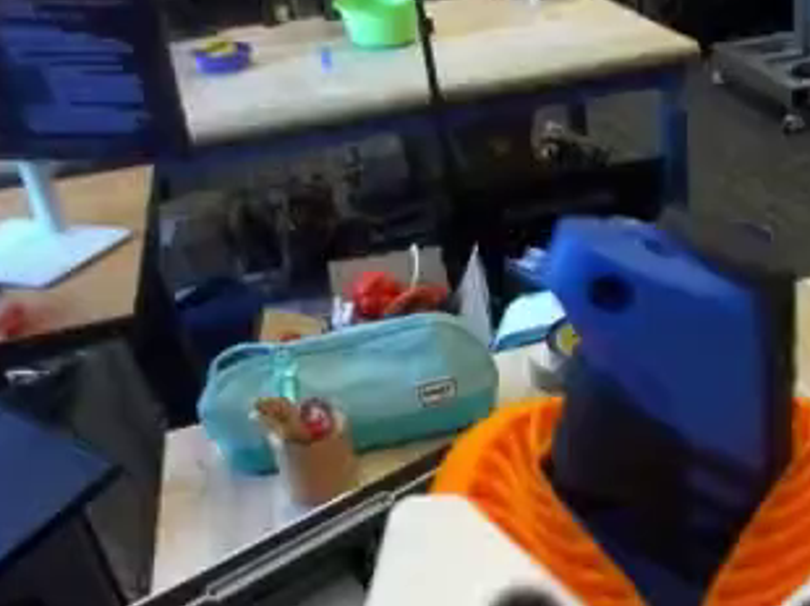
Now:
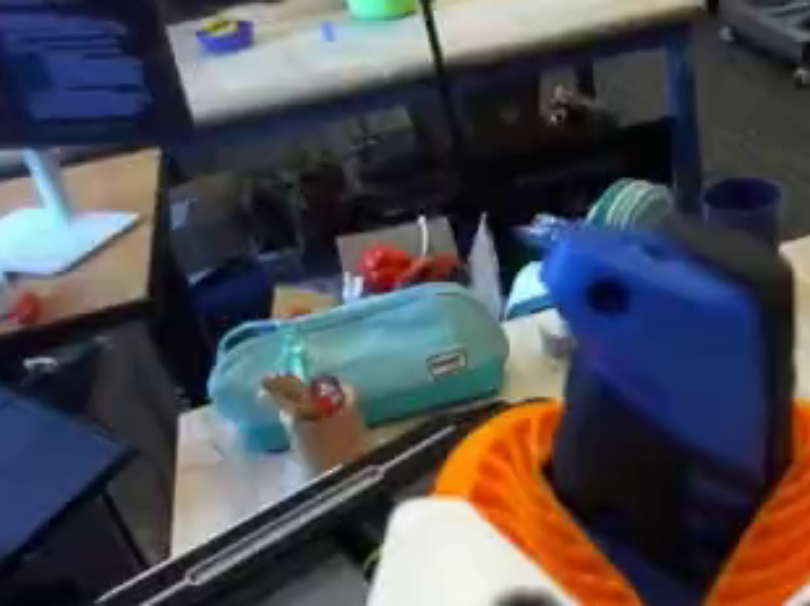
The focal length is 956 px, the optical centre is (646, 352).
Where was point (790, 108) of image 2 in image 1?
[778, 153]
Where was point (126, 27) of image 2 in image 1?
[129, 45]
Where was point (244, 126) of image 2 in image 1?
[238, 147]
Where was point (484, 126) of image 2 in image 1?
[476, 158]
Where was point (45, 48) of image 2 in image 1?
[47, 62]
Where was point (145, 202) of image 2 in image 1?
[136, 218]
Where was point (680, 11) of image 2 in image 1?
[675, 54]
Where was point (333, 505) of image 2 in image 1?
[346, 527]
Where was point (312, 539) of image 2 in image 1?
[325, 560]
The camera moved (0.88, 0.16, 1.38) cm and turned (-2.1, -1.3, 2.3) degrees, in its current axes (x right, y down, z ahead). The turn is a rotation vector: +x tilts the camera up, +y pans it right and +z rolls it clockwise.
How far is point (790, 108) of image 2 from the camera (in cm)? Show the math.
In image 1: (778, 153)
Lens distortion: small
Without the rotation = (778, 153) rotated by (2.1, 1.3, -2.3) degrees = (792, 110)
Shift in x = 792 - 790 = 2 px, too small to triangulate
Depth by eye ~ 365.9 cm
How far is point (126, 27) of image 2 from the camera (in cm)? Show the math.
In image 1: (129, 45)
Lens distortion: small
Without the rotation = (129, 45) rotated by (2.1, 1.3, -2.3) degrees = (138, 31)
Shift in x = 138 - 126 = 12 px
Pixels from centre = 138 - 646 = -508 px
Depth = (focal length * move right - pixels from centre * move ahead) / shift = (956 * 0.88 - (-508) * 1.38) / 12 = (841.28 - (-701.04)) / 12 = 1542.32 / 12 = 128.5 cm
